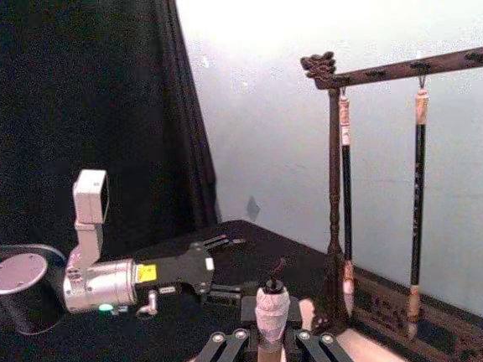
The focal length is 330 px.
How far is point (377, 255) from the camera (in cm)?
59.7
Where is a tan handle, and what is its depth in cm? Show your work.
Position in the image: (421, 100)
Opposite edges: (422, 89), (422, 124)
Span in pixels = 124 - 89 = 35 px
True span ~ 2.9 cm
Distance from the camera = focal length * true span / span in pixels = 330 * 2.9 / 35 = 27.3 cm
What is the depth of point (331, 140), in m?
0.374
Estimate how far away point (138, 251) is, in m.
0.854
